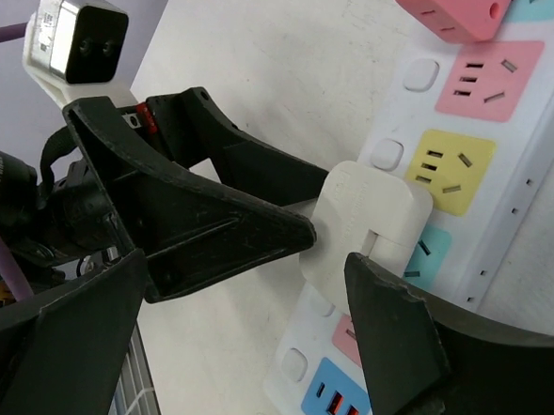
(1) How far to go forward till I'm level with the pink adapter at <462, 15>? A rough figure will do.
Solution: 7cm
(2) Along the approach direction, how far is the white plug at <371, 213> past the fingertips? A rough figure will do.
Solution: 2cm
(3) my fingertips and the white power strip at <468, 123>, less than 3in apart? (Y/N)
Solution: N
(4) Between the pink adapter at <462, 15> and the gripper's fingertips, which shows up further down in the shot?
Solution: the gripper's fingertips
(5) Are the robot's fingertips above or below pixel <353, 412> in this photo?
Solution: above
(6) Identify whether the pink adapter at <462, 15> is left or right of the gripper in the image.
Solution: right
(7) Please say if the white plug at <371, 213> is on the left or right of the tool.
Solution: right
